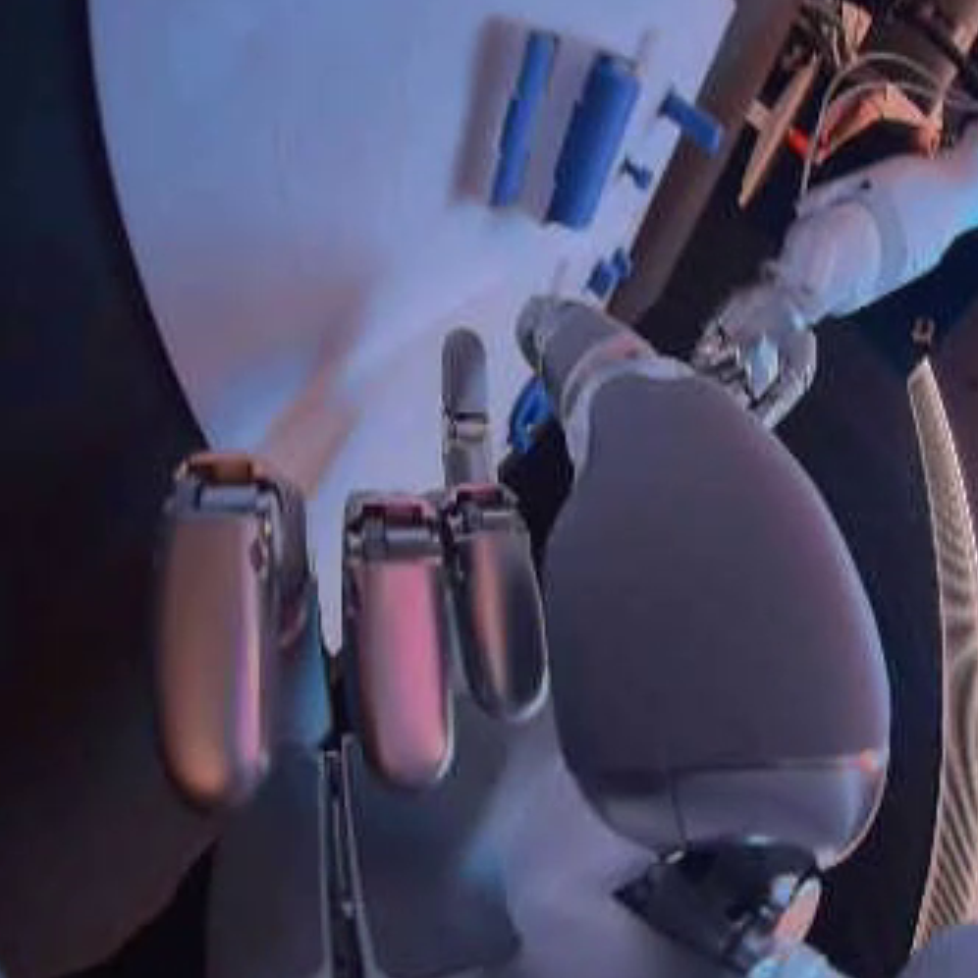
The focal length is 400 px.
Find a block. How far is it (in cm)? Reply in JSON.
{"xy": [587, 139], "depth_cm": 14.0}
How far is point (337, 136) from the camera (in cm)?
8.3
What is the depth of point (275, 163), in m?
0.073
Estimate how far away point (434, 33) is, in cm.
8.6
